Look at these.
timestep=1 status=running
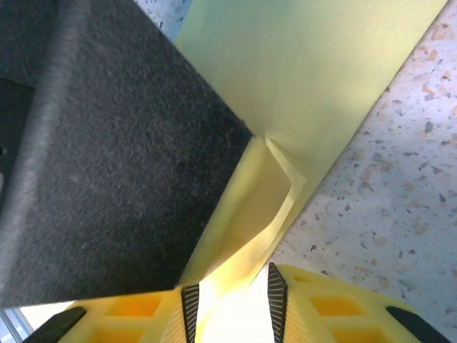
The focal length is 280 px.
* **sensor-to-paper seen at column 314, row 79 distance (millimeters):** 100
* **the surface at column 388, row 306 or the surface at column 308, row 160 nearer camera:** surface at column 388, row 306
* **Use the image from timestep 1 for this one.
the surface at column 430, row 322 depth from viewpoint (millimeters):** 81
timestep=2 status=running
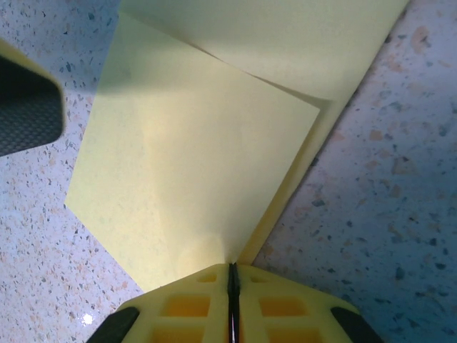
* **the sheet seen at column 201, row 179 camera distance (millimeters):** 98
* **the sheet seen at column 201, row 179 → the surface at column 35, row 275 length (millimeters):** 139
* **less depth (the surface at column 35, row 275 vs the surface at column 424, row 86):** surface at column 424, row 86
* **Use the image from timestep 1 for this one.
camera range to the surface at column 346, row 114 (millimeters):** 94
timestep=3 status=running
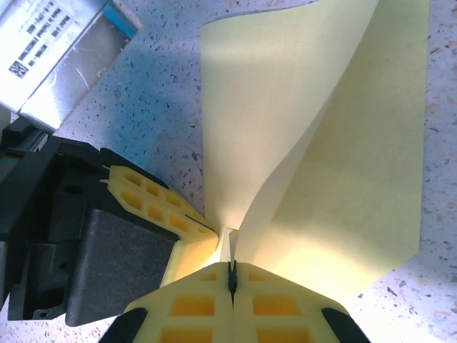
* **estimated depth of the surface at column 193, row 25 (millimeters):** 148
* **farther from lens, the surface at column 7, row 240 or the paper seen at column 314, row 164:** paper seen at column 314, row 164
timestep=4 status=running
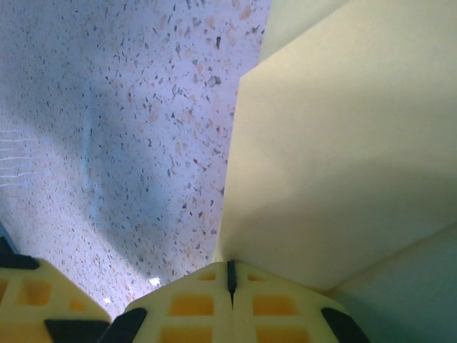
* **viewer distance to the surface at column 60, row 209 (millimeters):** 213
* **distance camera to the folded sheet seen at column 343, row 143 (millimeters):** 67
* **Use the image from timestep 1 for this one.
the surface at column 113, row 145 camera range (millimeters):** 42
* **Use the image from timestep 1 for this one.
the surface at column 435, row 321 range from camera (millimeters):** 80
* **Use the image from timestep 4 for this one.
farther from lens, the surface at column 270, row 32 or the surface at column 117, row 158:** surface at column 117, row 158
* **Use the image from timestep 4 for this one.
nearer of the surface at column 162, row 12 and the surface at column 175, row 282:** surface at column 175, row 282
